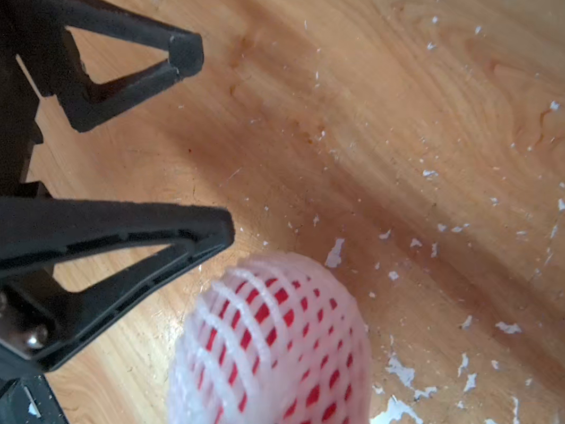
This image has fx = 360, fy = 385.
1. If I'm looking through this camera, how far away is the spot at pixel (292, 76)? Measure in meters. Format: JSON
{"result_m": 0.27}
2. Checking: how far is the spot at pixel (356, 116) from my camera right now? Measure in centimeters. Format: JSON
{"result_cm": 25}
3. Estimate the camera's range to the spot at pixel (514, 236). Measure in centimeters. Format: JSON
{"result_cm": 21}
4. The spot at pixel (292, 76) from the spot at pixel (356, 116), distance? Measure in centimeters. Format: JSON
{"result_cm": 6}
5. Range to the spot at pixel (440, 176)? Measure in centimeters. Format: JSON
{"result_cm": 23}
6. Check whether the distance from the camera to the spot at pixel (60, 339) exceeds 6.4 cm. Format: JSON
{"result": true}
